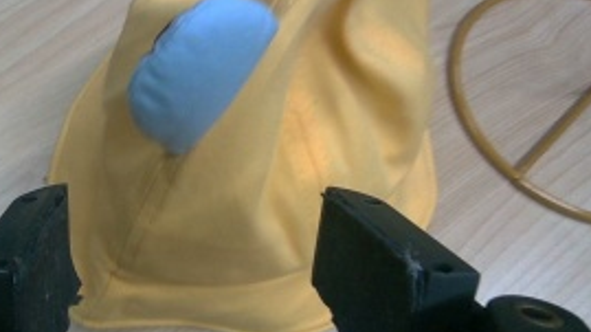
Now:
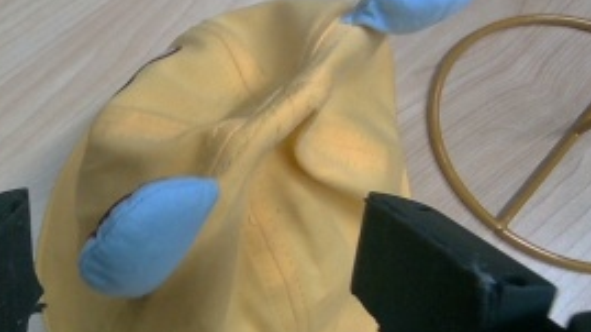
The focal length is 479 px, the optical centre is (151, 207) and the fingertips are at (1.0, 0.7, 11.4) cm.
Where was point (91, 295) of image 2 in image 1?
[113, 176]
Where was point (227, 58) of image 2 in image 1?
out of view
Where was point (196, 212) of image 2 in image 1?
[259, 34]
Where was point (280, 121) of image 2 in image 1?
out of view
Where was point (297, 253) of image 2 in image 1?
[331, 149]
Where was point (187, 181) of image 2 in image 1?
[252, 0]
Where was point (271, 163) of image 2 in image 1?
[314, 46]
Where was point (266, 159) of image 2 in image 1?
[311, 39]
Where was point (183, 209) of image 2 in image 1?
[247, 26]
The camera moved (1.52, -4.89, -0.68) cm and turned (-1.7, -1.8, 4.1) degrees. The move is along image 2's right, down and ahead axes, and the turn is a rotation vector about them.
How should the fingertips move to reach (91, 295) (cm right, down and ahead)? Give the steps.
Match in image 1: (113, 176)
Lens distortion: small
Corrected for the turn = (113, 176) rotated by (1.7, 1.8, -4.1) degrees = (125, 164)
Shift in y = 164 - 295 = -131 px
Pixels from centre = 164 - 207 = -43 px
Depth = (focal length * move down - pixels from centre * move ahead) / shift = (479 * (-4.89) - (-43) * (-0.68)) / (-131) = (-2342.31 - 29.24) / (-131) = -2371.55 / (-131) = 18.1 cm
Right of the camera = (x - centre x) * depth / focal length = (91 - 151) * 18.1 / 479 = -2.3 cm
Down from the camera = (y - centre y) * depth / focal length = (295 - 207) * 18.1 / 479 = 3.3 cm
From the fingertips = (right, down, depth) - fingertips = (-2.3, 3.3, 18.1) - (1.0, 0.7, 11.4) = (-3.3, 2.6, 6.7) cm
Would the fingertips close on that exact spot? no
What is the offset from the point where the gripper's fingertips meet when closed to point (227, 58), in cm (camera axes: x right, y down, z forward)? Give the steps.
Match in image 1: out of view, so can't triangulate
Depth by eye: about 18.6 cm
Right of the camera = (x - centre x) * depth / focal length = (227 - 151) * 18.6 / 479 = 3.0 cm
Down from the camera = (y - centre y) * depth / focal length = (58 - 207) * 18.6 / 479 = -5.8 cm
From the fingertips = (right, down, depth) - fingertips = (3.0, -5.8, 18.6) - (1.0, 0.7, 11.4) = (2.0, -6.5, 7.2) cm
Would the fingertips close on that exact spot? no
